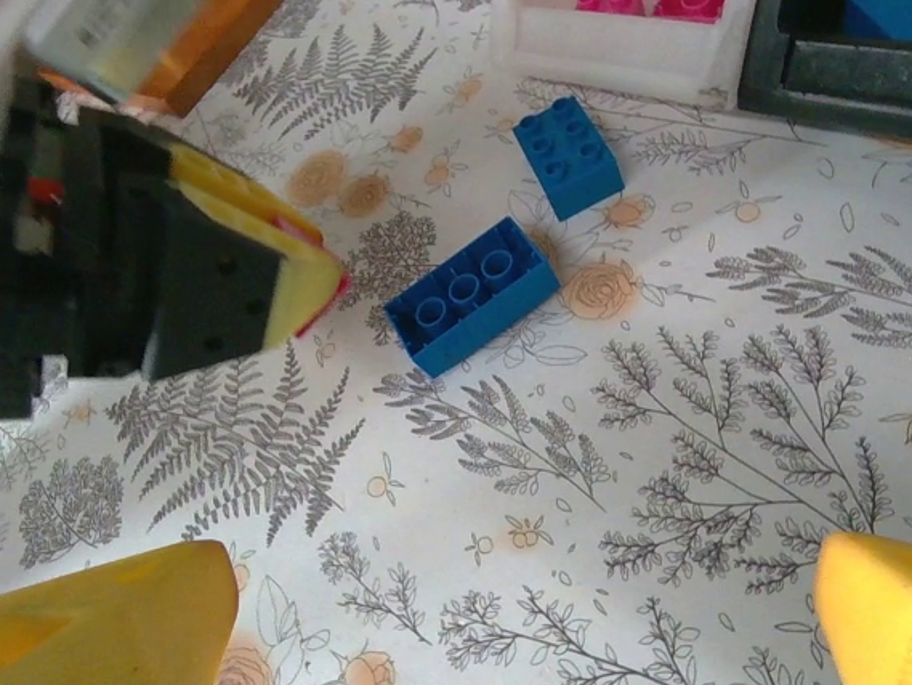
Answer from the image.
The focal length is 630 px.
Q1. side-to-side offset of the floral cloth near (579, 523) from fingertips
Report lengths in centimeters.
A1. Looks like 2.0 centimeters right.

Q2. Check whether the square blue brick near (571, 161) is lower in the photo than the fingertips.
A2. No.

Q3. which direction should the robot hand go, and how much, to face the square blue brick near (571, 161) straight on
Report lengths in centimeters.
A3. I'd say 2.3 centimeters right and 2.5 centimeters up.

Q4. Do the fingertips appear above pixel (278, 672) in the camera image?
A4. Yes.

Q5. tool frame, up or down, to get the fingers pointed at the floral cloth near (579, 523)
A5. It's down.

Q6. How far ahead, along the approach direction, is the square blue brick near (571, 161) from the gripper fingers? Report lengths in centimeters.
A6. 19.8 centimeters or so.

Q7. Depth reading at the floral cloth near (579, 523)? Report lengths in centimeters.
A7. Depth: 20.9 centimeters.

